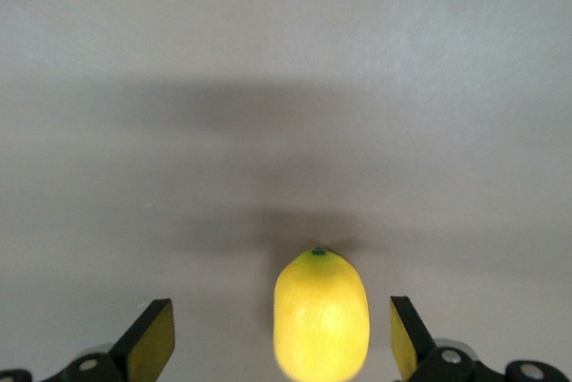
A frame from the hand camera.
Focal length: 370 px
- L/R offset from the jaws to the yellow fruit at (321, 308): 0.019 meters to the right
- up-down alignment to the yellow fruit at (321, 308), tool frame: 0.020 meters down
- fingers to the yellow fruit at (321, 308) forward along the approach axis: 0.034 meters
